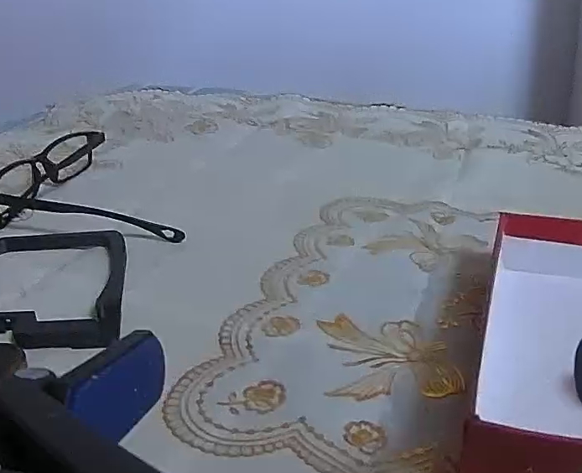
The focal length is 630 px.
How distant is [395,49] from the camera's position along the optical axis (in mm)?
964

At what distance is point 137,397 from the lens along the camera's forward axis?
12.7cm

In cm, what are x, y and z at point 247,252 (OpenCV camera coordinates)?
(-2.6, 0.9, 37.4)

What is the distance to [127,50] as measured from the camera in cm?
104.4

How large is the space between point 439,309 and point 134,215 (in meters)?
0.220

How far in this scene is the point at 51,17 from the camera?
1.045 meters

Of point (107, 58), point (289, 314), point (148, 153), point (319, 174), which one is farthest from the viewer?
point (107, 58)

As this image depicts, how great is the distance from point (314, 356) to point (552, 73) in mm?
838

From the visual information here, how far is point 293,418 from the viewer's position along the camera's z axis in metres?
0.236

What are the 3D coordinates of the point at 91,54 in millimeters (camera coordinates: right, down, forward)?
(-366, -320, 1058)

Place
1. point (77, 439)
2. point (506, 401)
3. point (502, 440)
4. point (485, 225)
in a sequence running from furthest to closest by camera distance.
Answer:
point (485, 225) → point (506, 401) → point (502, 440) → point (77, 439)

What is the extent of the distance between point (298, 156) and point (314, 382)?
31.8 cm

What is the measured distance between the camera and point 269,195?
1.506 ft

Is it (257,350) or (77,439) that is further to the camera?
(257,350)

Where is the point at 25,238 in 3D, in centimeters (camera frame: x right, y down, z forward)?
(-16.7, 0.4, 37.0)

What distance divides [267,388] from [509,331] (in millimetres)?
119

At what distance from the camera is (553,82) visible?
0.936 meters

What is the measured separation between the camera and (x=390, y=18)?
947mm

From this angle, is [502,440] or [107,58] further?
[107,58]

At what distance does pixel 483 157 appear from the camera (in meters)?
0.547

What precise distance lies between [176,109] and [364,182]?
1.010ft

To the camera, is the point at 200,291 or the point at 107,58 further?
the point at 107,58

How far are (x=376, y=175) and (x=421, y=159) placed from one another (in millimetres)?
62
